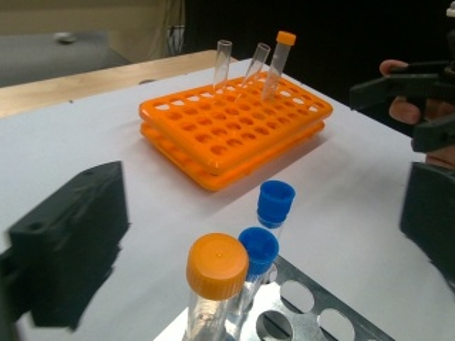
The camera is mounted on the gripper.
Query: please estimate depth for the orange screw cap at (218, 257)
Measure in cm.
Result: I'd estimate 10.2 cm.
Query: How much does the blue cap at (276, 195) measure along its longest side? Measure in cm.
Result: It comes to about 2.2 cm.
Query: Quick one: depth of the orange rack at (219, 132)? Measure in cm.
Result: That's 32.4 cm.
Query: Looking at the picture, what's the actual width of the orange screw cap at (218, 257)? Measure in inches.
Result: Approximately 0.7 in.
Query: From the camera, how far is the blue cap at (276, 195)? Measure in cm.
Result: 14.4 cm.
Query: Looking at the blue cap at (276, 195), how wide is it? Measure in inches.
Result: Roughly 0.5 in.
